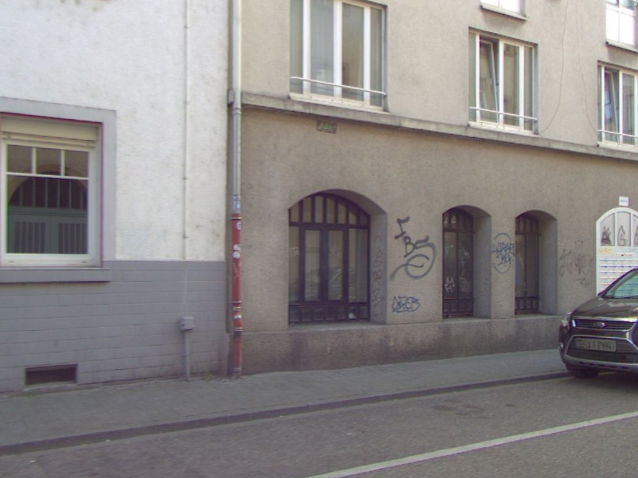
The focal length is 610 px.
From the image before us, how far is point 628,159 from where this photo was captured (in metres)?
12.8

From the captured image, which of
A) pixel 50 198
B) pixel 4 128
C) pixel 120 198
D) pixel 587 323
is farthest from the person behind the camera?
pixel 50 198

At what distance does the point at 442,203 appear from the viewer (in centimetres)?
998

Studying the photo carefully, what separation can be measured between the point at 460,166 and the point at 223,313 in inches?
187

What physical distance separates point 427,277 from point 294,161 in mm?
2936

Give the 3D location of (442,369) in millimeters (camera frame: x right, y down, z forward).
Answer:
(1706, 1752, 8726)

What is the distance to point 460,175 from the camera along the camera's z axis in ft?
33.5

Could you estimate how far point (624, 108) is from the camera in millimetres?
13426

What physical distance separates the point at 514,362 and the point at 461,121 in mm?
3764

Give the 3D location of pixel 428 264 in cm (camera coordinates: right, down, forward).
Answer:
(170, 38, 983)

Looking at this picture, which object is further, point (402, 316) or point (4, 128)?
point (402, 316)

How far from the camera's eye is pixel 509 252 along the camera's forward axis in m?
10.8

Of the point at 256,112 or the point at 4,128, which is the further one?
the point at 256,112

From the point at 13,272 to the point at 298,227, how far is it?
3.97 meters

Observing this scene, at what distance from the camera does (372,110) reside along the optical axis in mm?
9128

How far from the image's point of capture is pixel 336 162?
29.0ft

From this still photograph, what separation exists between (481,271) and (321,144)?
3.76 m

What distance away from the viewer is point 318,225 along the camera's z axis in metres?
9.14

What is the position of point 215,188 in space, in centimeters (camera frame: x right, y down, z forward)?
(-132, -62, 773)

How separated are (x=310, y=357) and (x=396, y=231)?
2.33m

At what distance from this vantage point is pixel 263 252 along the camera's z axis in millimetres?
8114

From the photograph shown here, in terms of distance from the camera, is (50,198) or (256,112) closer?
(256,112)

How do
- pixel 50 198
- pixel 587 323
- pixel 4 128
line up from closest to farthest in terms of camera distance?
pixel 4 128 → pixel 587 323 → pixel 50 198
